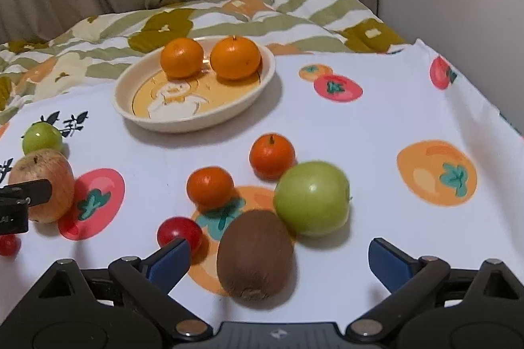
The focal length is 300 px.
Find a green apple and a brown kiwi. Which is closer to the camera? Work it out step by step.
Green apple: pixel (312, 198), depth: about 19.2 cm
Brown kiwi: pixel (254, 261), depth: about 17.1 cm
Depths: 17.1 < 19.2
Closer: brown kiwi
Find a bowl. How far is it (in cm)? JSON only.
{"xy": [161, 104], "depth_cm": 33.0}
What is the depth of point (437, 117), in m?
0.31
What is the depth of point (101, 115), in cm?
33.5
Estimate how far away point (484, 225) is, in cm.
21.5
